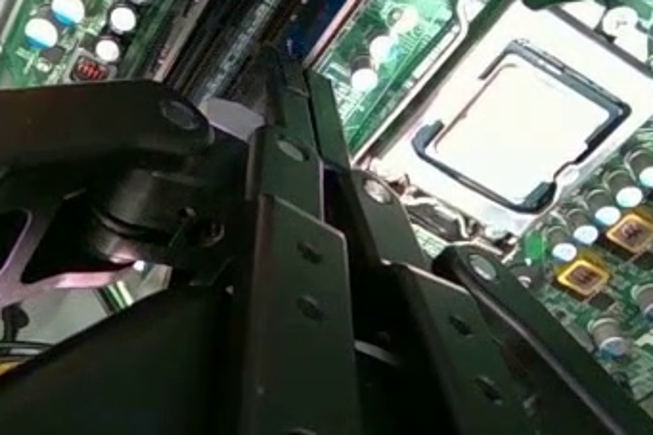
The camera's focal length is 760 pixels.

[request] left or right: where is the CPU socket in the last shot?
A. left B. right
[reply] B. right
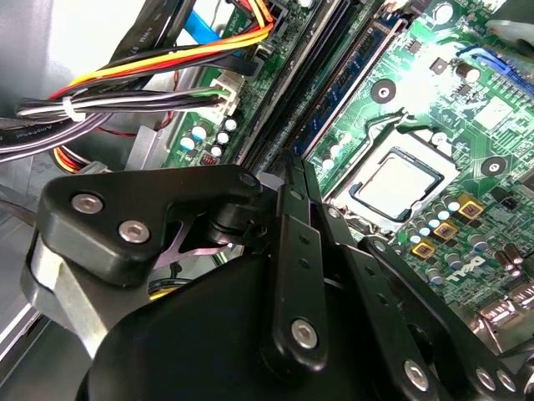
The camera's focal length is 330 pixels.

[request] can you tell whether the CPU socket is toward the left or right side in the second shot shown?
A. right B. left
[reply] A. right
